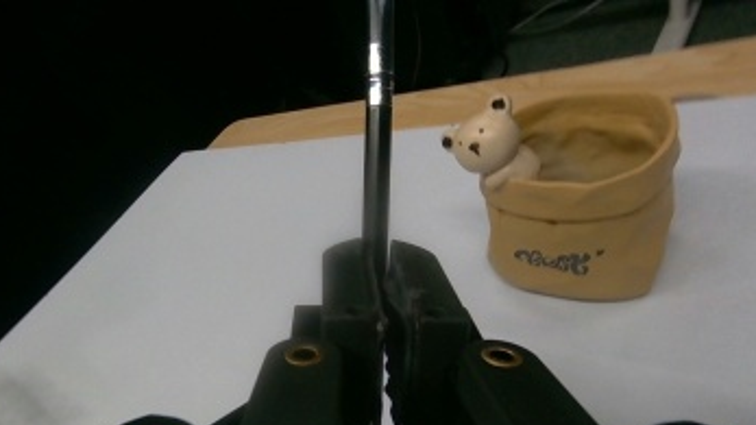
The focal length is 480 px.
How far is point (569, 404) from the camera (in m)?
0.061
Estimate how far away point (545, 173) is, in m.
0.242
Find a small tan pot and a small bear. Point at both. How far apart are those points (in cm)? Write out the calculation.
Small tan pot: pixel (580, 221), depth ≈ 19.1 cm
Small bear: pixel (484, 144), depth ≈ 19.2 cm
Offset in the image plane ≈ 5.0 cm
Depth offset = 19.2 − 19.1 = 0.1 cm
Straight-line distance = √(offset in the image plane² + depth offset²) = √(5.0² + 0.1²) = 5.0 cm
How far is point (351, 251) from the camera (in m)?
0.100
